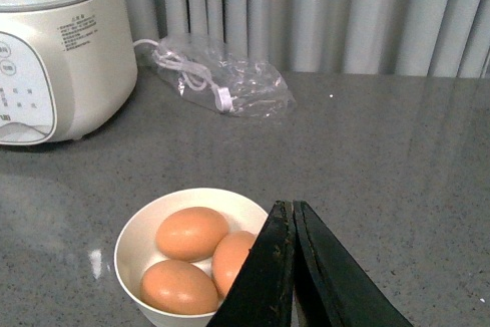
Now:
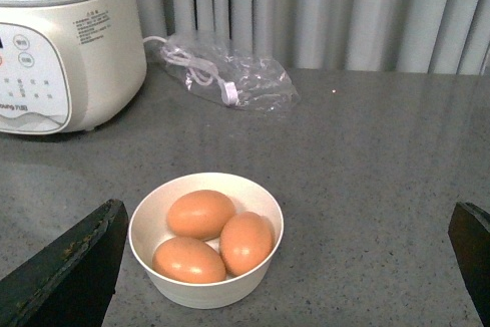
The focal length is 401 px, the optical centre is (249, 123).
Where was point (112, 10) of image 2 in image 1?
[99, 14]
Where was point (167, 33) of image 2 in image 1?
[159, 36]
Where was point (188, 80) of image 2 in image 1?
[181, 85]
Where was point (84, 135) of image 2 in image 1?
[71, 145]
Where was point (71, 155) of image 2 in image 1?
[57, 167]
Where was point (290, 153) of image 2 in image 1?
[286, 163]
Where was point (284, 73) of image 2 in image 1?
[279, 78]
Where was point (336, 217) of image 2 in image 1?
[334, 233]
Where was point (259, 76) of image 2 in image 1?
[253, 82]
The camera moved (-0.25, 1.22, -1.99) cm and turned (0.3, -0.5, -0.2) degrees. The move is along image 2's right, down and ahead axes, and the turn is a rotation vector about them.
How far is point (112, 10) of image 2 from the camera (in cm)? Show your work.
Same point in image 1: (99, 14)
Lens distortion: small
With the camera's turn undone = (99, 14) rotated by (-0.3, 0.5, 0.2) degrees = (104, 16)
Parallax in x = 104 - 112 = -8 px, too small to triangulate
Estimated depth ~ 46.3 cm
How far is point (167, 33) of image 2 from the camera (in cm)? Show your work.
Same point in image 1: (159, 36)
Lens distortion: small
With the camera's turn undone = (159, 36) rotated by (-0.3, 0.5, 0.2) degrees = (163, 38)
Parallax in y = 38 - 33 = 5 px, too small to triangulate
Estimated depth ~ 71.5 cm
